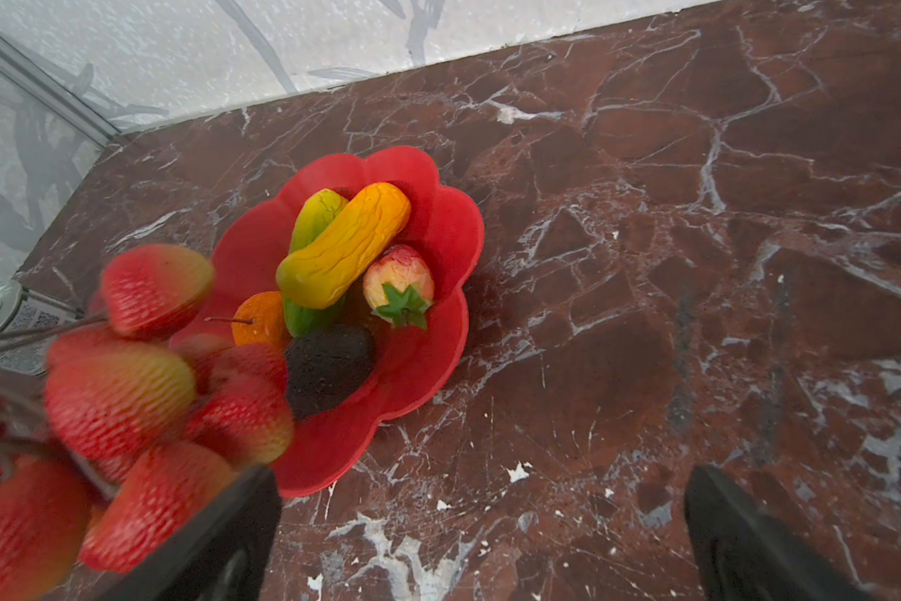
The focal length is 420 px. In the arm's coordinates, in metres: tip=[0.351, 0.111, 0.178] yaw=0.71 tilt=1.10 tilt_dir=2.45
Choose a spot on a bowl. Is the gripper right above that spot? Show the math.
Bowl: pixel (326, 447)
Spot straight below the gripper: (572, 525)
Offset right in the picture: about -0.144 m
Offset up in the picture: about 0.042 m
Picture right, in the arm's axes = (cos(yaw), sin(yaw)) = (cos(0.71), sin(0.71)) = (0.758, 0.652)
Picture up, in the arm's axes = (-sin(yaw), cos(yaw)) = (-0.652, 0.758)
Move = offset right * picture right + offset up * picture up = -0.144 * (0.758, 0.652) + 0.042 * (-0.652, 0.758) = (-0.137, -0.062) m
Target = tip + move = (0.351, 0.111) + (-0.137, -0.062) = (0.214, 0.049) m
Length of the move = sqrt((-0.137)^2 + (-0.062)^2) = 0.150 m
Lined up (within 0.02 m)? 0.150 >= 0.02, so no
